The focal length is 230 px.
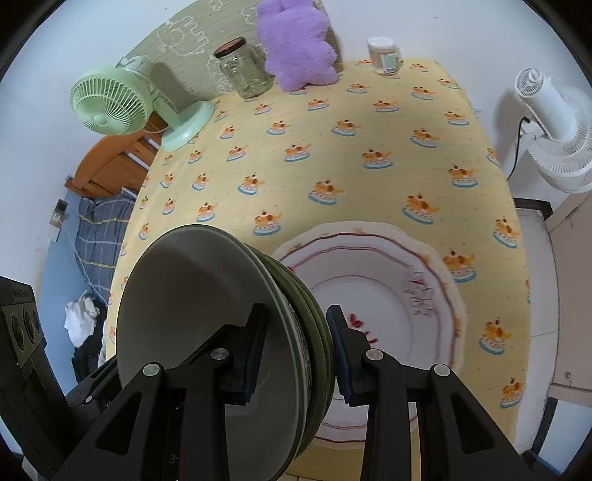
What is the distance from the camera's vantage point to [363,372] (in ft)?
0.235

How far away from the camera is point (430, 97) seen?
25.6 centimetres

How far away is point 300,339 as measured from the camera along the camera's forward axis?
8.1 cm

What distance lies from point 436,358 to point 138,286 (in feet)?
0.709

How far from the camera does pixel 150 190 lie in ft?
1.407

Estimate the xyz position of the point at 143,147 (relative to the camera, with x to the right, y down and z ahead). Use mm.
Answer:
(-541, -381, 621)

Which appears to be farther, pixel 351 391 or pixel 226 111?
pixel 226 111

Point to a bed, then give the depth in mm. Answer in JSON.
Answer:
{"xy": [103, 215], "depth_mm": 828}

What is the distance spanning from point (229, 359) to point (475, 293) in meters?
0.227

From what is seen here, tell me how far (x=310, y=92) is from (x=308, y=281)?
0.355 meters

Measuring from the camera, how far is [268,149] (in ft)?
1.072

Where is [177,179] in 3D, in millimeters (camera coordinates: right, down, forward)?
(-232, -148, 395)

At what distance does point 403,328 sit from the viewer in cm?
17.4

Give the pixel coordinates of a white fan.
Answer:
(555, 130)

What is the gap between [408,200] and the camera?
0.226 m

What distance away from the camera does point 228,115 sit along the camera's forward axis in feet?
1.348

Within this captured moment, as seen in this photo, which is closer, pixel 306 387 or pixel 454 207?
pixel 306 387

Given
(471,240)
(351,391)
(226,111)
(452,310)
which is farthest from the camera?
(226,111)

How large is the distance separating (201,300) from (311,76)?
1.333ft
